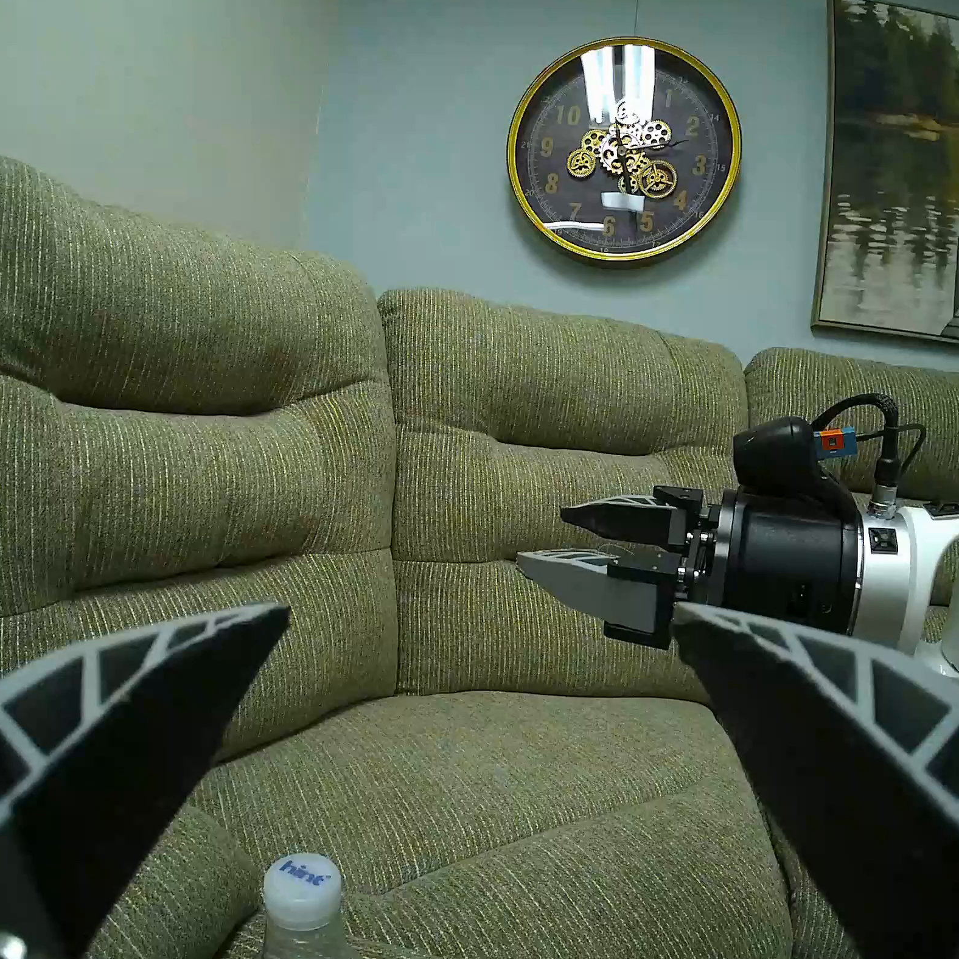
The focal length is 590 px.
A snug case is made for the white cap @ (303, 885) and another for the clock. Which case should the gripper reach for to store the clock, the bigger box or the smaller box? the bigger box
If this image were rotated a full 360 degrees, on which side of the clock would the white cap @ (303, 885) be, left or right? left
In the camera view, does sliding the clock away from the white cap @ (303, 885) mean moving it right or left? right
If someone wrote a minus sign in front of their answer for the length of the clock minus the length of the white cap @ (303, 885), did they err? yes
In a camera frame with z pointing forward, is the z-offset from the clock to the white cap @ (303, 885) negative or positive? negative
